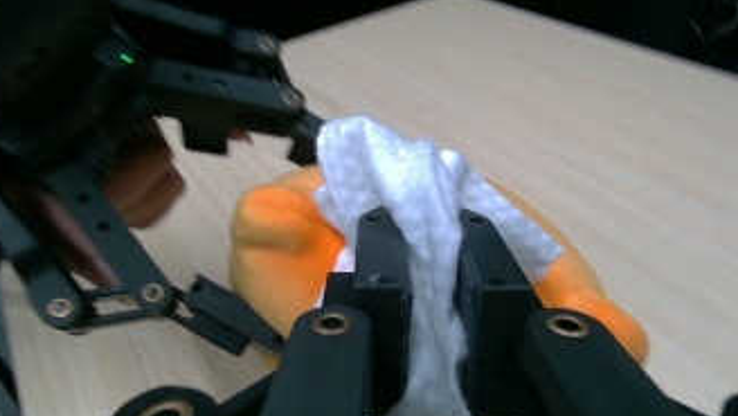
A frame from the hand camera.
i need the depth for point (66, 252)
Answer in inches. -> 5.9in.
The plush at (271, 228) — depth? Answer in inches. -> 4.6in.
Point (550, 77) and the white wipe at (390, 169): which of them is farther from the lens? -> Point (550, 77).
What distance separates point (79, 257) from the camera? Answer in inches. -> 5.8in.
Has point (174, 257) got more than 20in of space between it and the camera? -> No.
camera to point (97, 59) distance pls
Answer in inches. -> 5.7in.
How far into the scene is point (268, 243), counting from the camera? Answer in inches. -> 4.7in.
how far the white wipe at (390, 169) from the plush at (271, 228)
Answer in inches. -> 1.3in.
